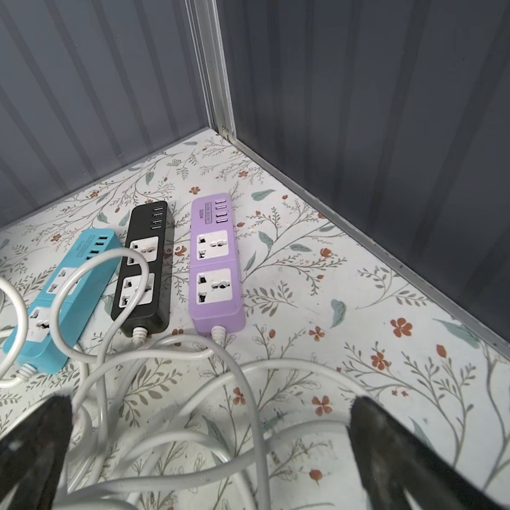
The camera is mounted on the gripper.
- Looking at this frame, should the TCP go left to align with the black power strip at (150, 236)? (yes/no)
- Yes
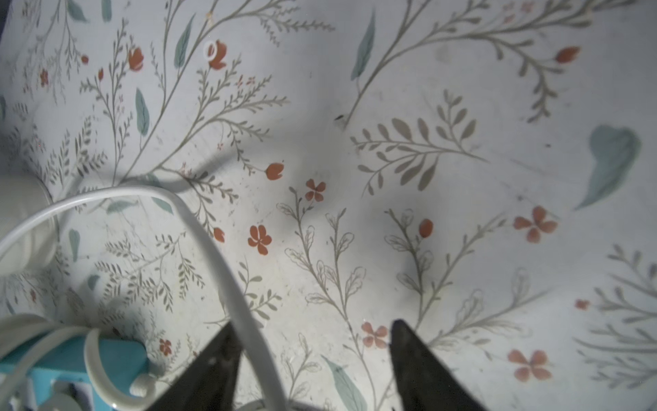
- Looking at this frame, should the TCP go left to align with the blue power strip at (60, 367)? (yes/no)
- Yes
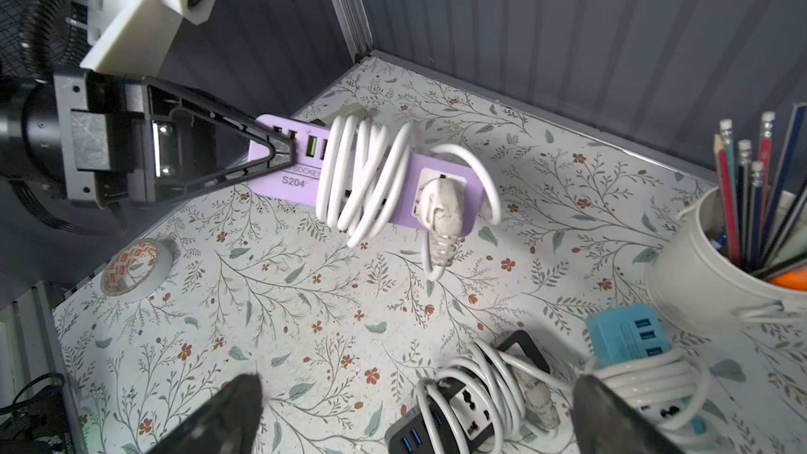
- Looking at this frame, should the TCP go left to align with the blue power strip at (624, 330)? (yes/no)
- No
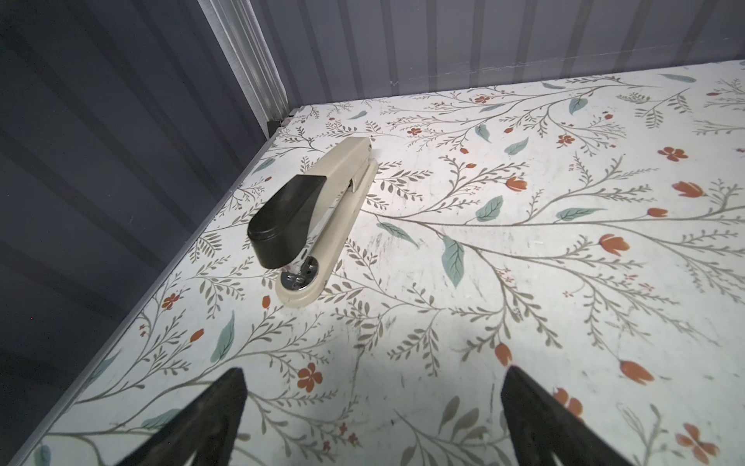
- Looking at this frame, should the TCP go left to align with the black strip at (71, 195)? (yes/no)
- Yes
